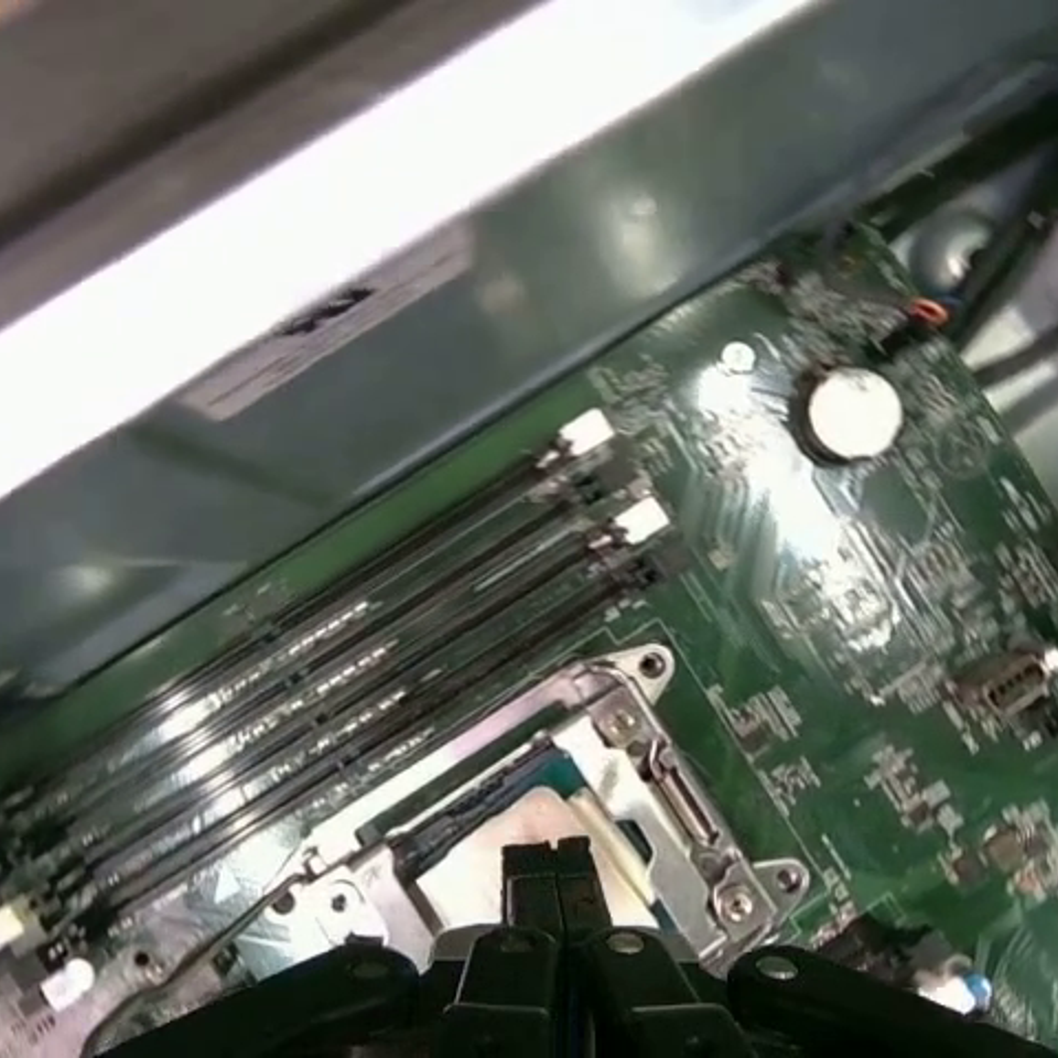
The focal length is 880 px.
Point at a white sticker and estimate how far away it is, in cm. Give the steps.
Position in the image: (433, 263)
Edge pixels: (194, 409), (471, 237)
Span in pixels = √((471 − 194)² + (409 − 237)²) = 326 px
Real span ≈ 3.0 cm
Distance from the camera = focal length × real span / span in pixels = 880 × 3.0 / 326 = 8.1 cm
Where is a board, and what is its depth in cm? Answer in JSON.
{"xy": [825, 611], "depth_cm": 19.2}
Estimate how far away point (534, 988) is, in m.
0.095
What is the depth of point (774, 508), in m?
0.193
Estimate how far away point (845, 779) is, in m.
0.192
